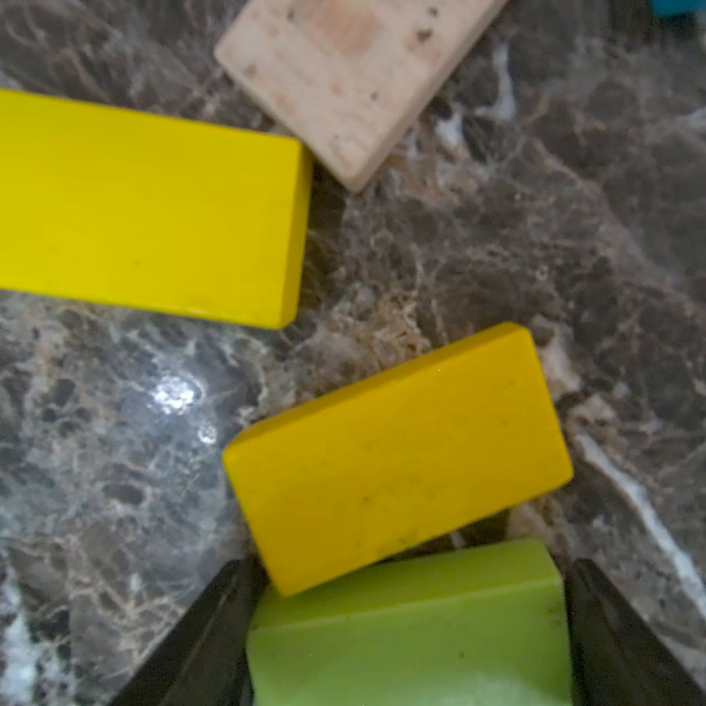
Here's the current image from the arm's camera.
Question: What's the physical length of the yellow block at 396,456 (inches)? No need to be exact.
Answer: 2 in

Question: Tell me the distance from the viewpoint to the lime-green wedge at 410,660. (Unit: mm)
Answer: 82 mm

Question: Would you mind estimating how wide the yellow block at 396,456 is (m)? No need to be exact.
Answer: 0.03 m

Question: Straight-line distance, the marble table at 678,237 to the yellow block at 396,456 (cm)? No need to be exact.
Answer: 7 cm

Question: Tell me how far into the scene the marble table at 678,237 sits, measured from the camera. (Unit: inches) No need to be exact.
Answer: 4 in

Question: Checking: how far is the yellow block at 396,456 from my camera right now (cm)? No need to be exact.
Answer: 8 cm

